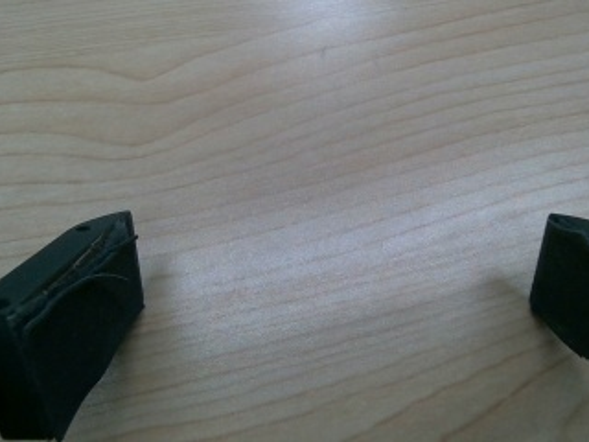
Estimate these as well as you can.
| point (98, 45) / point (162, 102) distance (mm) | 34 |
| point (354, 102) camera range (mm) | 121 |
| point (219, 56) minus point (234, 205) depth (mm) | 21 |
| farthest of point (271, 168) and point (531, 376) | point (271, 168) |
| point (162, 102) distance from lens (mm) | 121 |
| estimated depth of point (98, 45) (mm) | 130 |
